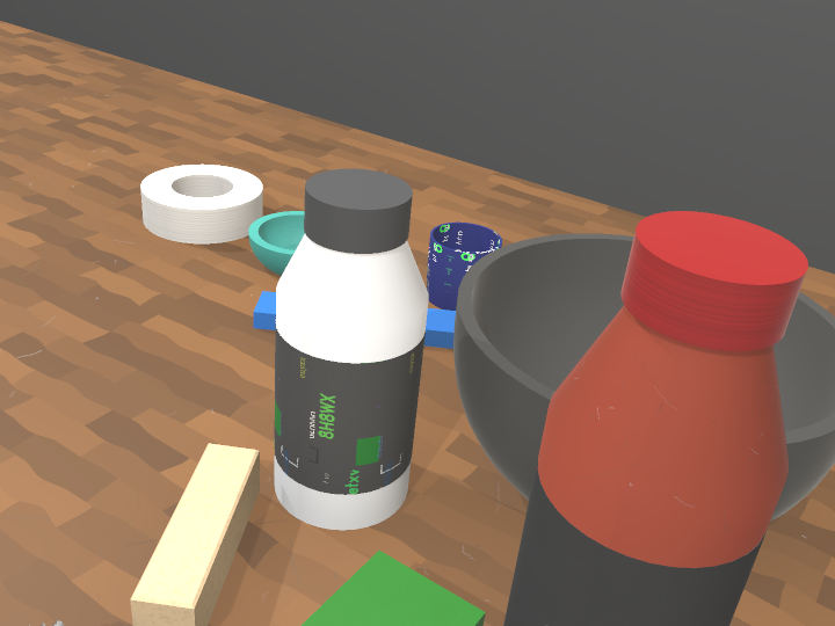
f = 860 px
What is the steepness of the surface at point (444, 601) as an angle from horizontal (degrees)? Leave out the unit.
0
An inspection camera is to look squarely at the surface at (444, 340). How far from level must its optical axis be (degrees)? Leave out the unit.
0
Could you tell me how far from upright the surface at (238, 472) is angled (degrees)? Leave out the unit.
90
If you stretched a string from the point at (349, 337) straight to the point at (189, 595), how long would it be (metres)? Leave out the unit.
0.079
